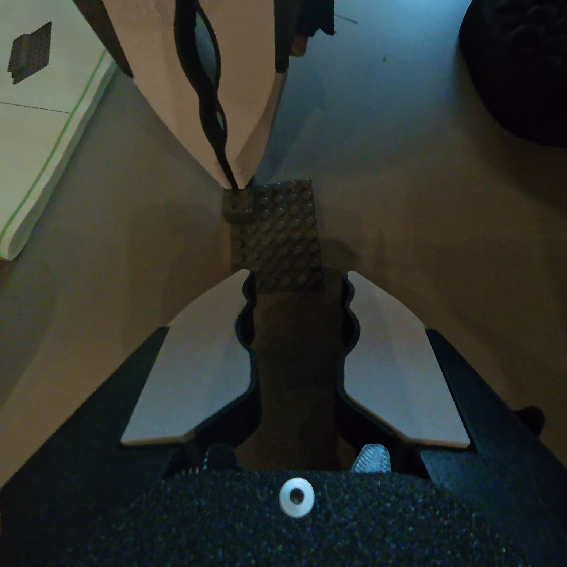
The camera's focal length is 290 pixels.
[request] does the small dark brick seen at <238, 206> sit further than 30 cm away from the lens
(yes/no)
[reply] no
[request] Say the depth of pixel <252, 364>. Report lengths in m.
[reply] 0.079 m
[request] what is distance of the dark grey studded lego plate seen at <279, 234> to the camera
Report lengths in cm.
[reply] 16.3 cm
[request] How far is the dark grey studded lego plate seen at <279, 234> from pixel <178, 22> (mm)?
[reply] 91 mm
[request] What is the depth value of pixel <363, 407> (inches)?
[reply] 2.6 in
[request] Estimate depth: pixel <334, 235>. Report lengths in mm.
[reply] 161 mm
